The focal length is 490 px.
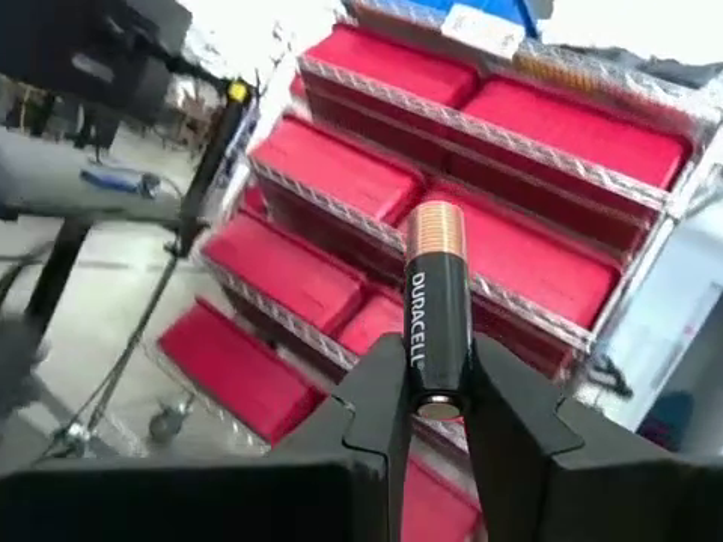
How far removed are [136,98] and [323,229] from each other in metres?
0.554

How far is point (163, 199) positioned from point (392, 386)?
1289 millimetres

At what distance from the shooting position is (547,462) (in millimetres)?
59

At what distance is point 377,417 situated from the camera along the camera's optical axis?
0.220 ft

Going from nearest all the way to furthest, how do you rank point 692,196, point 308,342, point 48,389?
point 692,196
point 308,342
point 48,389

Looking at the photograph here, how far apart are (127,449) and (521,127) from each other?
1.644m

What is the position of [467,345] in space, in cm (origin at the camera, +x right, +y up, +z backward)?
(2.0, -1.4, -9.3)

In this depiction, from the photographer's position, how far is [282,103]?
1.471m

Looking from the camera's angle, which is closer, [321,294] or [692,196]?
[692,196]

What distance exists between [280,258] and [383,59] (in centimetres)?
60.7

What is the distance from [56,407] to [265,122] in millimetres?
1334

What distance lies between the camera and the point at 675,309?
10.748ft

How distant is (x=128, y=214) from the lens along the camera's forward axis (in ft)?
3.834

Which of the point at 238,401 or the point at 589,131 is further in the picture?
the point at 238,401

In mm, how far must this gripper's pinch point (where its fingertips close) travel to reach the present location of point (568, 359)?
1059

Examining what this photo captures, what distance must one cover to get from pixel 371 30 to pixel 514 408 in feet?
4.811

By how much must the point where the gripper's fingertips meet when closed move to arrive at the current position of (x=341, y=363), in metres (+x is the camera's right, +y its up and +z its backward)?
(-0.066, -0.212, -1.119)

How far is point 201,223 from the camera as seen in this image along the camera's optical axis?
1.274 m

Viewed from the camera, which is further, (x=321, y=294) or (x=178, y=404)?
(x=178, y=404)

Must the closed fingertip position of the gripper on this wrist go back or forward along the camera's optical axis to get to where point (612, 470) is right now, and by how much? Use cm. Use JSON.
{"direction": "back", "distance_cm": 6.2}

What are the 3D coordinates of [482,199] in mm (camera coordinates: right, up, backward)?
(306, 180, -1219)

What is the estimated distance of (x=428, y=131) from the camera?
122.3 centimetres

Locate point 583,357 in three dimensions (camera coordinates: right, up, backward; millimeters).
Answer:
(481, -187, -1033)

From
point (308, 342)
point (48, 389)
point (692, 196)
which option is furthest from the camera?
point (48, 389)

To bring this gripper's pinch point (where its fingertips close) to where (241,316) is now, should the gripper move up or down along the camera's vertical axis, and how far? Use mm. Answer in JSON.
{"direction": "down", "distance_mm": 123}

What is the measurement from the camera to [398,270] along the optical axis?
1.271m

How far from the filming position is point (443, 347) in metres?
0.092
